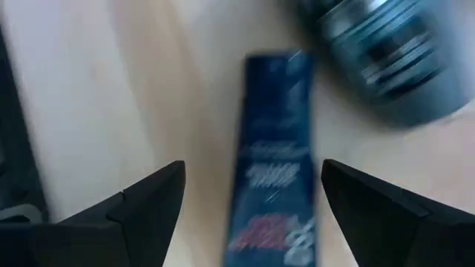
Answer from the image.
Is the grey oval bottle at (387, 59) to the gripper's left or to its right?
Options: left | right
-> right
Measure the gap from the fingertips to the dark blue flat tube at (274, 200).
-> 14 mm
